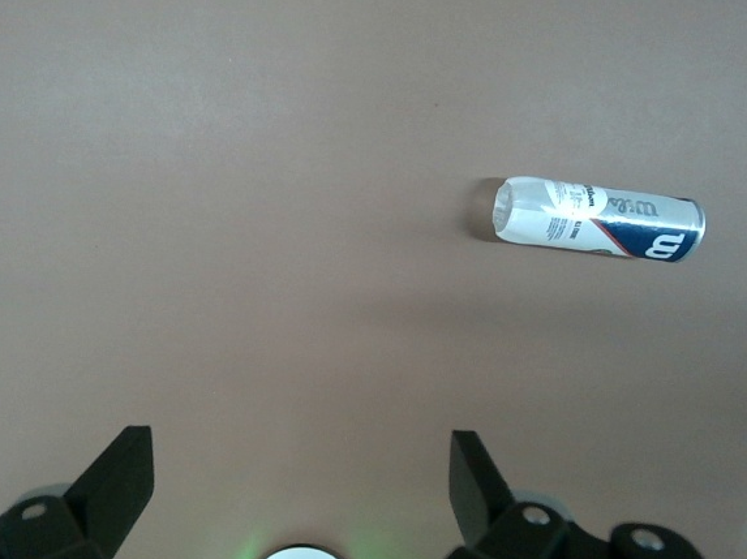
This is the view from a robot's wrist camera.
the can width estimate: 3 inches
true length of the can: 9 inches
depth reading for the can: 21 inches
